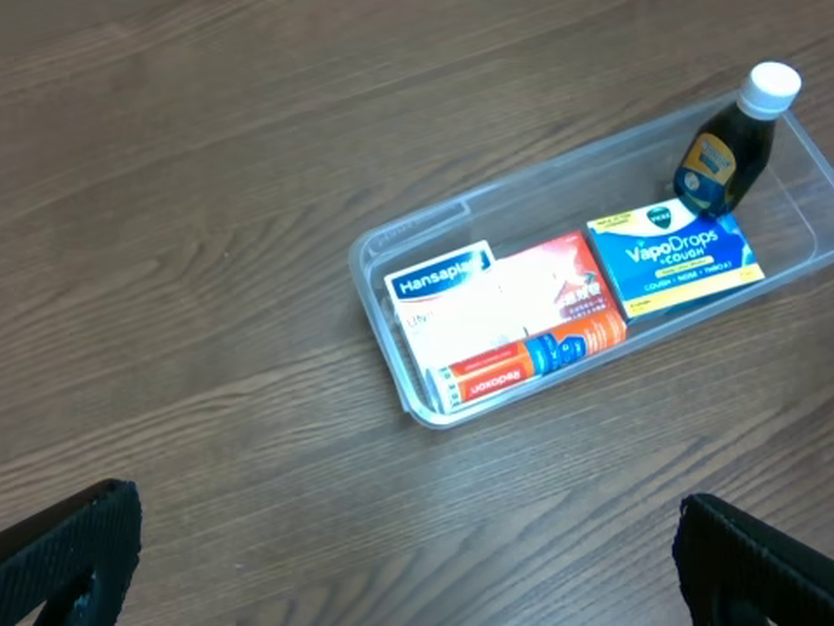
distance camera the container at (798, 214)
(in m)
Depth: 0.395 metres.
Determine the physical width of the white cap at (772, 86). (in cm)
It measures about 3.1 centimetres.
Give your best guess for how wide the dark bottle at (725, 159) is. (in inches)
About 1.8 inches.
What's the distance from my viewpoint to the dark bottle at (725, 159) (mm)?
Estimated at 384 millimetres.
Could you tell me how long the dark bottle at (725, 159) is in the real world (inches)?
Probably 4.5 inches.
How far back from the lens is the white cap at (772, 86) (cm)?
34.0 centimetres from the camera.
